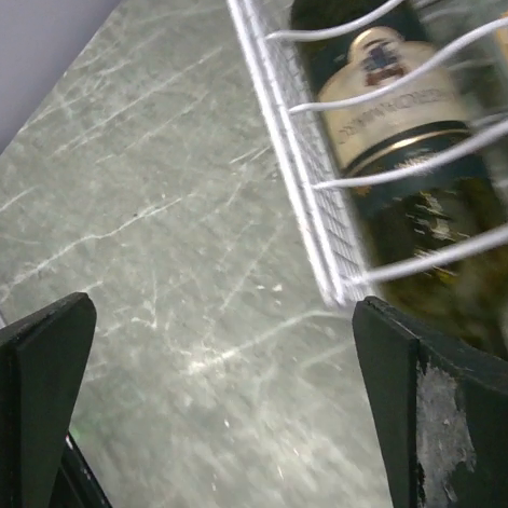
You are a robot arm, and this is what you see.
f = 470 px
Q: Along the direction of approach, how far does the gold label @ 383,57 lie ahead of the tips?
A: about 15.1 cm
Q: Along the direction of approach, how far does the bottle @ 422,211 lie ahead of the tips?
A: about 7.8 cm
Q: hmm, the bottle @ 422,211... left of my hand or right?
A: right
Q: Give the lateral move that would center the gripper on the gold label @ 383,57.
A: 8.0 cm to the right
